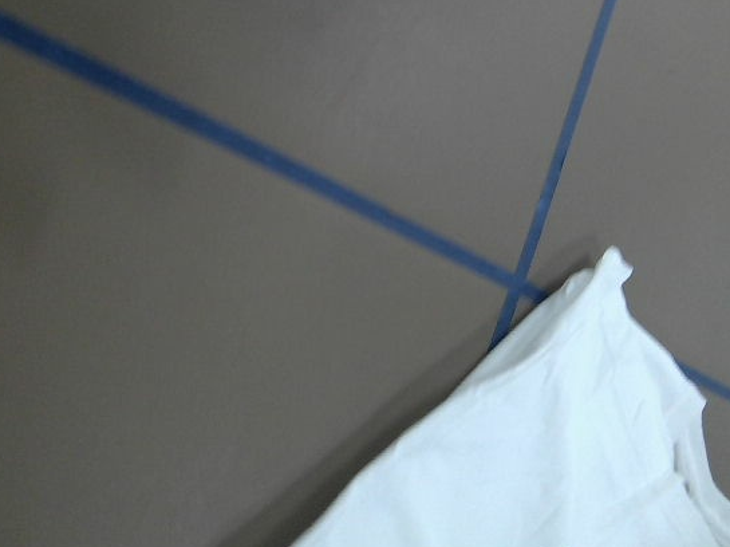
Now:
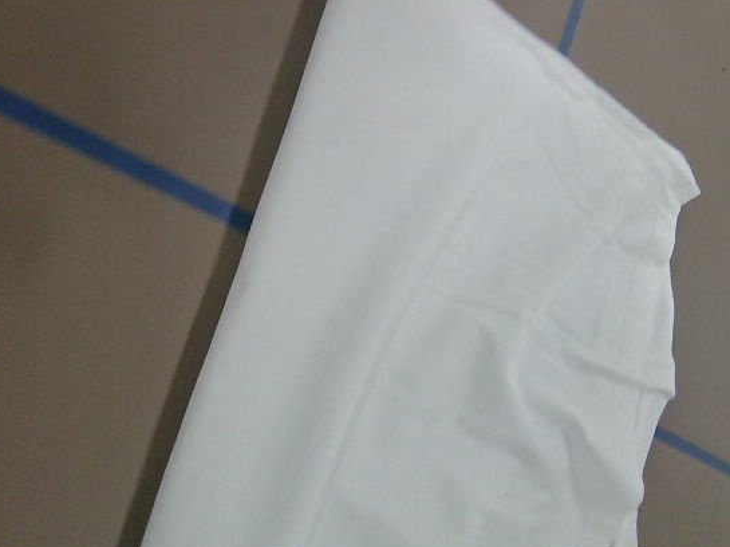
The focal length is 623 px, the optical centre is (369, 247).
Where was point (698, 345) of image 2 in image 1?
out of view
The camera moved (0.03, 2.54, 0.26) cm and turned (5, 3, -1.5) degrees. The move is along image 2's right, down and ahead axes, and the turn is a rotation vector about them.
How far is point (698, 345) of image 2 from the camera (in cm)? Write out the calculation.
Match in image 1: out of view, so can't triangulate
Estimated depth ~ 49.3 cm
